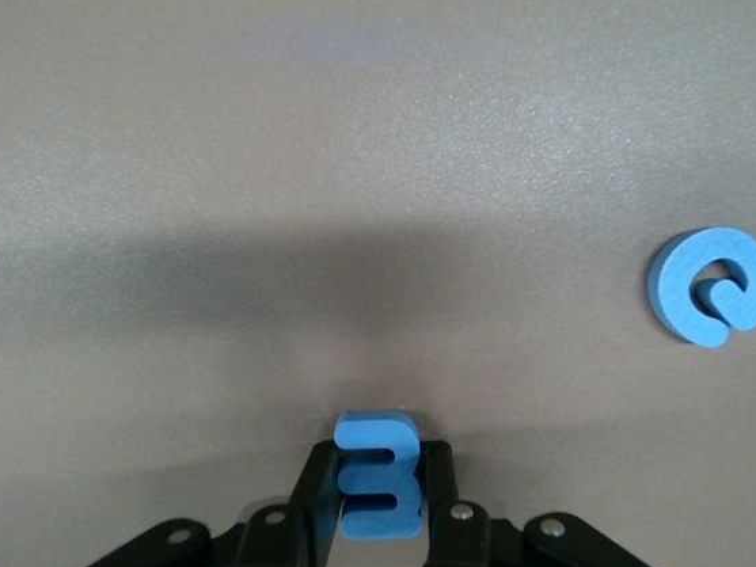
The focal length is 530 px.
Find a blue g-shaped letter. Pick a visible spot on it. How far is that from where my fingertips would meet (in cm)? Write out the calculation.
Where the fingertips would meet: pixel (383, 471), depth: about 16.4 cm
Blue g-shaped letter: pixel (739, 301), depth: about 14.1 cm
Ahead = object depth - fingertip depth = 14.1 - 16.4 = -2.3 cm
Right of the fingertips: about 9.8 cm
Down from the fingertips: about -5.4 cm
Straight-line distance = sqrt(ahead^2 + right^2 + down^2) = sqrt((-2.3)^2 + 9.8^2 + (-5.4)^2) = 11.4 cm
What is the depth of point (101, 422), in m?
0.155
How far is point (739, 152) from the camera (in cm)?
14.2
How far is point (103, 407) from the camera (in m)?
0.154
